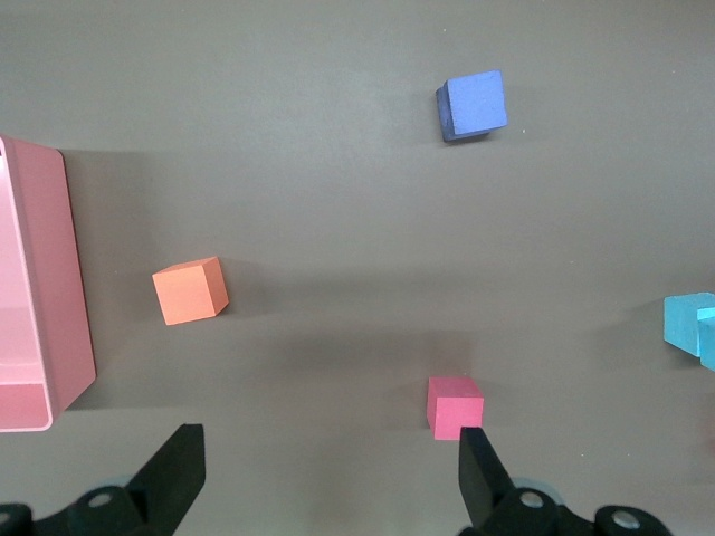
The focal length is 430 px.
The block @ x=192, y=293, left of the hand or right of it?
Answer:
left
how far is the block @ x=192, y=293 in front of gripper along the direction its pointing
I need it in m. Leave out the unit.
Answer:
0.333
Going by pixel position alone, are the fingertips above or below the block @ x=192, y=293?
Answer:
below
